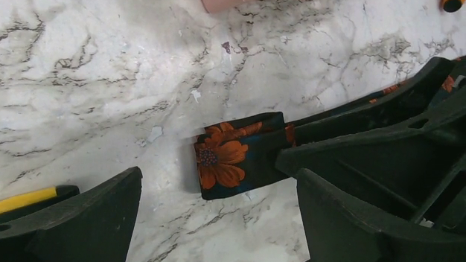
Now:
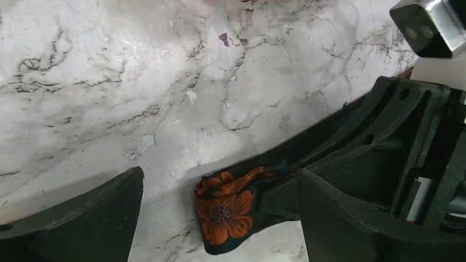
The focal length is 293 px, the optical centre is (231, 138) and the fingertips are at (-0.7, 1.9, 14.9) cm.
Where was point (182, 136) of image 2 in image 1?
[187, 129]
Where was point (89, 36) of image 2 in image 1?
[111, 42]
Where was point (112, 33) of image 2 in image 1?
[130, 40]
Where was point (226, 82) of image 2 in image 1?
[227, 84]
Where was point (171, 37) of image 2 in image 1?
[179, 44]
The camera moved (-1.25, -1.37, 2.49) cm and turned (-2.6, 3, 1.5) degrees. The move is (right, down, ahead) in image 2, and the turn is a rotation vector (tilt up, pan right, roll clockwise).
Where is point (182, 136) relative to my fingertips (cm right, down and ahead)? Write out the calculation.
Match in image 1: (187, 129)
Lens distortion: small
Corrected for the turn = (187, 129) rotated by (2.6, -3, -1.5) degrees = (171, 117)
Parallax in y = 117 - 136 = -19 px
Pixels from centre = 117 - 138 = -21 px
Depth = (focal length * move down - pixels from centre * move ahead) / parallax = (293 * (-1.37) - (-21) * 2.49) / (-19) = (-401.41 - (-52.29)) / (-19) = -349.12 / (-19) = 18.4 cm
Right of the camera = (x - centre x) * depth / focal length = (182 - 231) * 18.4 / 293 = -3.1 cm
Down from the camera = (y - centre y) * depth / focal length = (136 - 138) * 18.4 / 293 = -0.1 cm
Offset = (right, down, depth) - fingertips = (-3.1, -0.1, 18.4) - (-0.7, 1.9, 14.9) = (-2.4, -2.0, 3.5) cm
Between the fingers? no
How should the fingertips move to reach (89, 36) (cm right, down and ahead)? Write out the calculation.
Match in image 1: (111, 42)
Lens distortion: small
Corrected for the turn = (111, 42) rotated by (2.6, -3, -1.5) degrees = (88, 28)
Parallax in y = 28 - 36 = -8 px, too small to triangulate
Depth: about 14.6 cm
Right of the camera = (x - centre x) * depth / focal length = (89 - 231) * 14.6 / 293 = -7.1 cm
Down from the camera = (y - centre y) * depth / focal length = (36 - 138) * 14.6 / 293 = -5.1 cm
Offset = (right, down, depth) - fingertips = (-7.1, -5.1, 14.6) - (-0.7, 1.9, 14.9) = (-6.4, -7.0, -0.3) cm
Between the fingers? no
